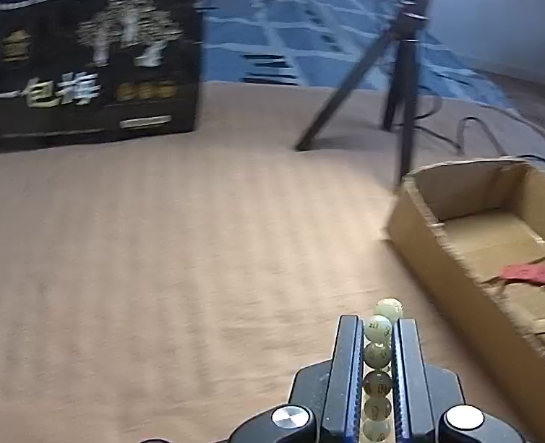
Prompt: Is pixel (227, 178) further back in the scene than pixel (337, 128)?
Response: no

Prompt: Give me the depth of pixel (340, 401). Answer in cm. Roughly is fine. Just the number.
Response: 8

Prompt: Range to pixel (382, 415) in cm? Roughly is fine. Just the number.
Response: 10

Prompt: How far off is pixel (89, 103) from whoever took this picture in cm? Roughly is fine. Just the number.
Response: 39

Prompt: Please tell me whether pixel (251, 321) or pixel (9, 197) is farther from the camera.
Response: pixel (9, 197)

